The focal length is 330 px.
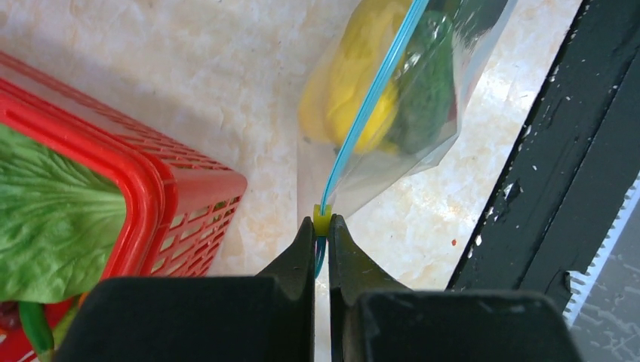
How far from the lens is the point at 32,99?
14.6 centimetres

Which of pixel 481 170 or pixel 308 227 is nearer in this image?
pixel 308 227

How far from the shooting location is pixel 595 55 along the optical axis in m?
0.33

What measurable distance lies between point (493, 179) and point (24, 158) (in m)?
0.40

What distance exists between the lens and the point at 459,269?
1.179 ft

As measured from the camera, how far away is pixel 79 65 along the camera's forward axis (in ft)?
1.28

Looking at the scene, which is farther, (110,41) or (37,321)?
(110,41)

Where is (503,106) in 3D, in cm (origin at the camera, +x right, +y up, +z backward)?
(18.9, 7.9, -34.2)

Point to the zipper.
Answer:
(370, 105)

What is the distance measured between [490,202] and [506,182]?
2.6 centimetres

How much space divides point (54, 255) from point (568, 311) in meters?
0.46

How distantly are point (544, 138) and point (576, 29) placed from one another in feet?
0.37

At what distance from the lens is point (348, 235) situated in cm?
11.6

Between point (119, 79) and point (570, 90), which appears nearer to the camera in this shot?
point (570, 90)

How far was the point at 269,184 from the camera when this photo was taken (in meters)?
0.37

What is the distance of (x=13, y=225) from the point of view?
184 mm

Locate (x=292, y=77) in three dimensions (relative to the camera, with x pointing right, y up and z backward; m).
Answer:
(-0.037, 0.116, -0.363)

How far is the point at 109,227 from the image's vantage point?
0.22m
